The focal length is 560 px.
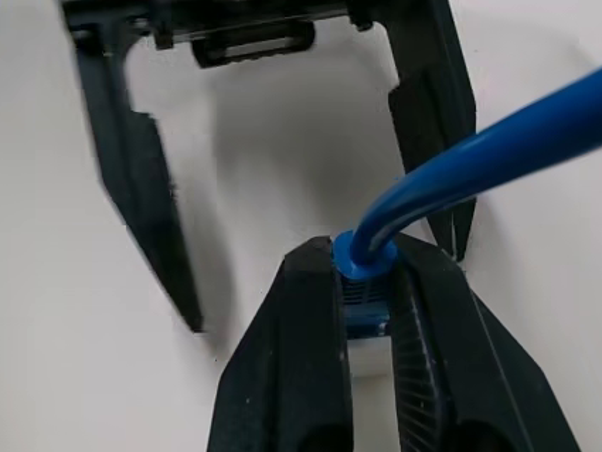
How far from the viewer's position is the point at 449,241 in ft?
0.475

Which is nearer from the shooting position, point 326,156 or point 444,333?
point 444,333

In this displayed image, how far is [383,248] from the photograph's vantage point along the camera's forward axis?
7.8 cm

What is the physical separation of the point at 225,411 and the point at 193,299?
0.073 metres

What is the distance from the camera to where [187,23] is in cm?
13.7

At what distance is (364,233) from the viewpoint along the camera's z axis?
0.075m

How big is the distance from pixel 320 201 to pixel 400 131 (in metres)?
0.032

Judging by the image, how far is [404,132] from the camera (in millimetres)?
162

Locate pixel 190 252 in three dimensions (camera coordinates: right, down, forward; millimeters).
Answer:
(-32, 8, 163)

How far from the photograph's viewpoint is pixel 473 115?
137 mm

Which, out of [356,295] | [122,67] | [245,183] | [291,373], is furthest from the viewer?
[245,183]

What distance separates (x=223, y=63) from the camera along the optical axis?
16.4cm

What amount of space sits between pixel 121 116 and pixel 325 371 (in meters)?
0.086

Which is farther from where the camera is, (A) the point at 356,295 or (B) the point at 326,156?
(B) the point at 326,156

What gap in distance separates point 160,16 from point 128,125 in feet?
0.093

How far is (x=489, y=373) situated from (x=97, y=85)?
0.104m

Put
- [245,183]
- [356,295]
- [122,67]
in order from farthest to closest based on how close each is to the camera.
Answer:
[245,183], [122,67], [356,295]

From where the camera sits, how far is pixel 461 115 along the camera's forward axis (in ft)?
0.447

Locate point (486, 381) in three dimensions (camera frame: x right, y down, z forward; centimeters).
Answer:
(2.1, 1.8, 6.4)

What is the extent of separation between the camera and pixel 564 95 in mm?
46

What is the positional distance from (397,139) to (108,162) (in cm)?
8.4

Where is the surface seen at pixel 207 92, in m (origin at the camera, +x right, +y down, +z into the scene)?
(-0.033, -0.047, 0.197)
